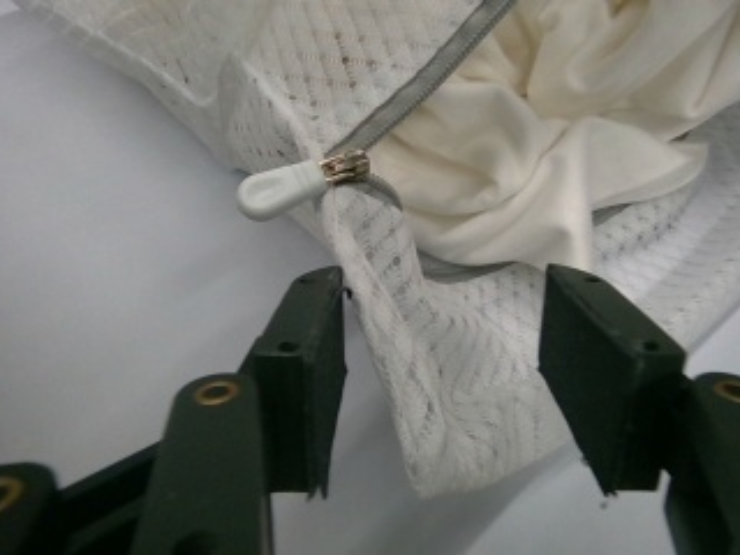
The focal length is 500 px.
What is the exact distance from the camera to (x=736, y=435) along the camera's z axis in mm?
55

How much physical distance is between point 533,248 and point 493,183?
2.2 centimetres

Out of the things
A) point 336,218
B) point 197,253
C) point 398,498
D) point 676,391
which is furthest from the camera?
point 197,253

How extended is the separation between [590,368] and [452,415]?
4.0 cm

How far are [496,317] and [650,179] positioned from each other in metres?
0.074

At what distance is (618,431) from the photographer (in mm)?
68

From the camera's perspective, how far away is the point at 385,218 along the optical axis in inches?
4.01

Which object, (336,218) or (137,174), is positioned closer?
(336,218)

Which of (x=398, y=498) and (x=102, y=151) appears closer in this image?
(x=398, y=498)

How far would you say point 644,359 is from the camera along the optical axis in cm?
6.6

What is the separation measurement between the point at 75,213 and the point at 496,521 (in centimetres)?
16.5

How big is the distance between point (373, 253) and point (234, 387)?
0.043 m

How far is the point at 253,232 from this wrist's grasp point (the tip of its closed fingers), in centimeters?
8.2

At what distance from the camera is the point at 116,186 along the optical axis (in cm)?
18.4

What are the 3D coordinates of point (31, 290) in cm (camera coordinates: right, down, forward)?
(-10.6, 0.4, 16.0)

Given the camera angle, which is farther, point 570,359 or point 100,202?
point 100,202

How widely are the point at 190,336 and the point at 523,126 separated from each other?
4.52 inches

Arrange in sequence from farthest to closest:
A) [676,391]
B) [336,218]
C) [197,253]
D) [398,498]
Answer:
[197,253]
[398,498]
[336,218]
[676,391]

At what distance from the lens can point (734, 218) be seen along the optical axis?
16.9 centimetres

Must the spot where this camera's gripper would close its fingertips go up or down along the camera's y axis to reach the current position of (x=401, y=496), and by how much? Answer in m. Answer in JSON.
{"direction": "down", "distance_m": 0.046}

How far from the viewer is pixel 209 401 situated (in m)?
0.066

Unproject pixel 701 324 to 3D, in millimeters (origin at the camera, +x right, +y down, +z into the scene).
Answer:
(102, 15, 148)

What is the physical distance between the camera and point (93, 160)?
19.2 cm

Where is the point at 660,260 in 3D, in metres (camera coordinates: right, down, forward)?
(0.096, -0.006, 0.162)

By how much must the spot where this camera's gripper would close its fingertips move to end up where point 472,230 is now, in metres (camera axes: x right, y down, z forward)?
(0.016, -0.021, 0.033)

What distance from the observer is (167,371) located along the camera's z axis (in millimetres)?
143

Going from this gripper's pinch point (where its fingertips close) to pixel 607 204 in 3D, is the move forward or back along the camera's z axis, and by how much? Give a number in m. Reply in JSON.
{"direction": "forward", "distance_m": 0.048}
